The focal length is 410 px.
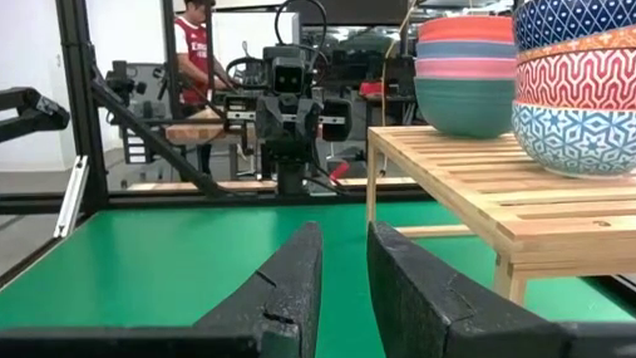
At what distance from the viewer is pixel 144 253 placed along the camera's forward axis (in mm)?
581

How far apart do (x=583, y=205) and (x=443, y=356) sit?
9.69 inches

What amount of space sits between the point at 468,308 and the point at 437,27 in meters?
0.447

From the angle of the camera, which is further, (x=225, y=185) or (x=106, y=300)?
(x=225, y=185)

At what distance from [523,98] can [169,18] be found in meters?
2.832

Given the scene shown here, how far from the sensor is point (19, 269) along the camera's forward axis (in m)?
0.536

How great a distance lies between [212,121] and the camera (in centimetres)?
202.1

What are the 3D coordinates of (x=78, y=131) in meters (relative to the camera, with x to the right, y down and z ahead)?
(-0.422, -0.084, 0.713)

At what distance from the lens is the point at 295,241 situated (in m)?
0.089

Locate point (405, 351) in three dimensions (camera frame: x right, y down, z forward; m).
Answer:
(0.017, 0.032, 0.077)

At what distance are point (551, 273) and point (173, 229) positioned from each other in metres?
0.579

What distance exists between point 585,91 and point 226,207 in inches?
24.17

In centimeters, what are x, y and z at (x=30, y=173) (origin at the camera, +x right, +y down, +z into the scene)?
(-282.6, -5.0, 396.8)

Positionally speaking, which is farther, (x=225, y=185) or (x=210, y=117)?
(x=210, y=117)

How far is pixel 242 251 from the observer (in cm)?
58.4

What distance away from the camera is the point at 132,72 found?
2.162 meters

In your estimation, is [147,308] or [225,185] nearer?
[147,308]

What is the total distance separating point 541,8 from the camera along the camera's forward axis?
295 mm

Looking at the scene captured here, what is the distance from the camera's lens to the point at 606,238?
0.218 m

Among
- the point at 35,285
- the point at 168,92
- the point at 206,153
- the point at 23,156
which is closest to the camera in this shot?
the point at 35,285

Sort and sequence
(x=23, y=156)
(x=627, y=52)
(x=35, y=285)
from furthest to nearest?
1. (x=23, y=156)
2. (x=35, y=285)
3. (x=627, y=52)

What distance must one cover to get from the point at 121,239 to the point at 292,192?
1.003 ft

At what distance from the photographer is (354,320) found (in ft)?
1.393
